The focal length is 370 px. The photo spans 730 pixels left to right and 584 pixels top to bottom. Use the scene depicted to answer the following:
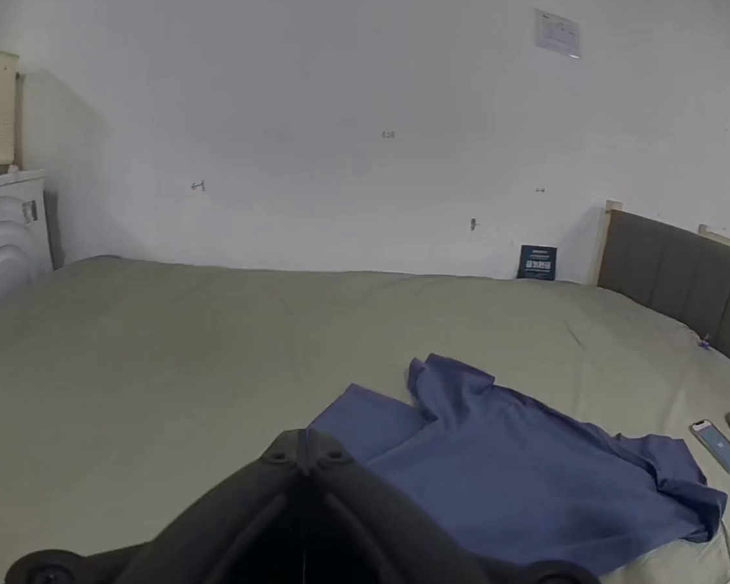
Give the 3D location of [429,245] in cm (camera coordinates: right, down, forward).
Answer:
(23.2, -16.4, 130.6)

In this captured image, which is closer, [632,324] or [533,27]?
[632,324]

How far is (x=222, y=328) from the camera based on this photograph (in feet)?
2.390

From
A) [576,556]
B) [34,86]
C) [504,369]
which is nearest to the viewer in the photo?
[576,556]

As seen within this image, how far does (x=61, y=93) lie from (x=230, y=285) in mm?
1050

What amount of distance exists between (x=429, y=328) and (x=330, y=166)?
2.148ft

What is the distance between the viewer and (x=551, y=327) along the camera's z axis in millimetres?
891

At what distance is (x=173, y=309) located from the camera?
0.773 meters

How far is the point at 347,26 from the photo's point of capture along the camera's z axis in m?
1.018

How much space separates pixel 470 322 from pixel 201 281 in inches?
28.74

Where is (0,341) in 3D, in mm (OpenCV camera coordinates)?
(-746, 113, 501)

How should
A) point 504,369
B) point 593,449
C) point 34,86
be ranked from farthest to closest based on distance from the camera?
point 34,86 → point 504,369 → point 593,449

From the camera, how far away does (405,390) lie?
0.599 m

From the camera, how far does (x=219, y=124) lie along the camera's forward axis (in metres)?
1.076

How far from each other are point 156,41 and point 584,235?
1796 mm

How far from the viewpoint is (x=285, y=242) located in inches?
48.75

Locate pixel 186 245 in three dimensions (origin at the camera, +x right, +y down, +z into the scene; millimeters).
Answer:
(-631, -165, 1196)

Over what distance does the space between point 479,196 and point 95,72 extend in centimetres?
148.6

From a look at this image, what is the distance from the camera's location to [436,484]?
41.3 cm

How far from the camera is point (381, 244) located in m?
1.283

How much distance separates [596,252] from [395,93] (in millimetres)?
1023

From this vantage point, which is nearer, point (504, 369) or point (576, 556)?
point (576, 556)

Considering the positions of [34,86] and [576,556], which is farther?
[34,86]
